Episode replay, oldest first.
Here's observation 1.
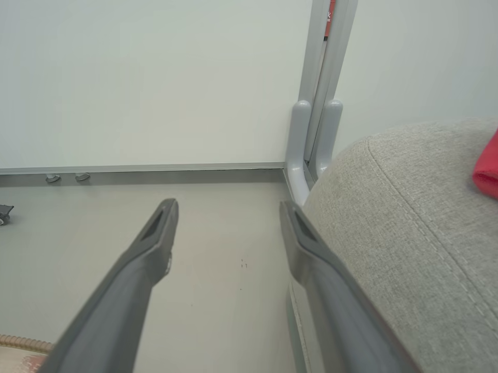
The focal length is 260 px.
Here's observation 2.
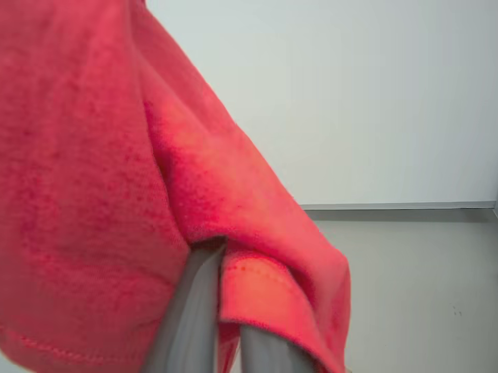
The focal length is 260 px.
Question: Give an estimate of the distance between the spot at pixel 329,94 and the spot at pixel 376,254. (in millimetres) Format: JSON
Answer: {"value_mm": 405}

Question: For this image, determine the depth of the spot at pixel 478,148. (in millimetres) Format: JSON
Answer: {"value_mm": 566}

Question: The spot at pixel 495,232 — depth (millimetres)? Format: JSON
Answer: {"value_mm": 630}

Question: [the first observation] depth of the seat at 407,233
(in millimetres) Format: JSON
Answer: {"value_mm": 177}

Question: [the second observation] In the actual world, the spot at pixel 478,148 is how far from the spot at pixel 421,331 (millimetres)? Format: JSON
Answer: {"value_mm": 389}

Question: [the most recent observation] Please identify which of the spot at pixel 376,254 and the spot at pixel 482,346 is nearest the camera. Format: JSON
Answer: {"value": "spot at pixel 482,346"}

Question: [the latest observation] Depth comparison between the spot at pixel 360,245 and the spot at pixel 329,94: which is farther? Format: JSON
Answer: {"value": "spot at pixel 360,245"}

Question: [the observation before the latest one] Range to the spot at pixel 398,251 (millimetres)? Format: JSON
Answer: {"value_mm": 176}

